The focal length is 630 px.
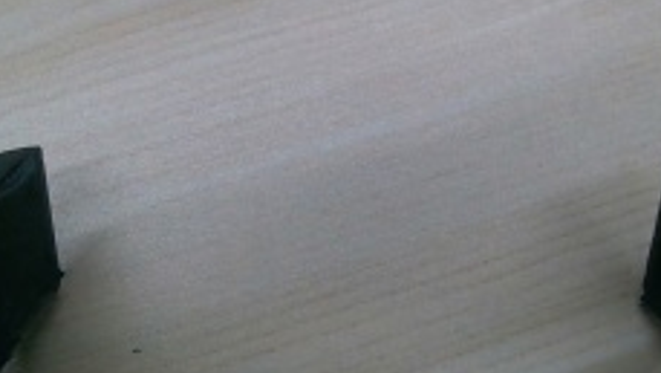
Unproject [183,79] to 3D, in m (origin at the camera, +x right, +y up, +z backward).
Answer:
(-0.027, 0.019, -0.111)

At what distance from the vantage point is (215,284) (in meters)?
0.097

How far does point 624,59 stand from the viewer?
0.383 ft

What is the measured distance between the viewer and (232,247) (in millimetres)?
99

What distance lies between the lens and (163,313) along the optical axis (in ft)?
0.312

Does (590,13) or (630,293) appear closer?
(630,293)

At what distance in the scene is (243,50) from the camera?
0.114m

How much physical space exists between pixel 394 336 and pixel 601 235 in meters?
0.038

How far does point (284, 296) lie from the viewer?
0.097m

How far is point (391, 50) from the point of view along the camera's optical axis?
0.115 metres

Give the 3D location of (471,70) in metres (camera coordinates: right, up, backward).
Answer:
(0.025, 0.021, -0.114)

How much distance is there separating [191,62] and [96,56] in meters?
0.018

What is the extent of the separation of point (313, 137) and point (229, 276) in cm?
2.7

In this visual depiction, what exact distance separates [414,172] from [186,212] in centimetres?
3.8

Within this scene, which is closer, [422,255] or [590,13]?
[422,255]

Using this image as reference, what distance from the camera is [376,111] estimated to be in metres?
0.110

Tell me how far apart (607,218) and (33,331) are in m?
0.092

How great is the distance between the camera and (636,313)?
9.8cm

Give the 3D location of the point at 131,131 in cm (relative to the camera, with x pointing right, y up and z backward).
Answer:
(-3.5, 1.0, -10.6)
